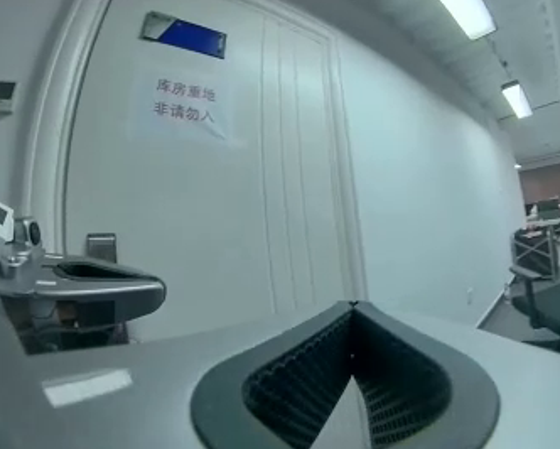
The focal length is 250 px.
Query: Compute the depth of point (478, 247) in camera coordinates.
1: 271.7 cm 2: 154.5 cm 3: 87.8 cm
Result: 2
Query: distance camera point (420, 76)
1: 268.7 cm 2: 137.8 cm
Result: 2
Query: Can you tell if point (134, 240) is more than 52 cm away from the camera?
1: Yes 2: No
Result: 1
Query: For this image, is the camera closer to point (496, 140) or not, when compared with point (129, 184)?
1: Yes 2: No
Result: 2
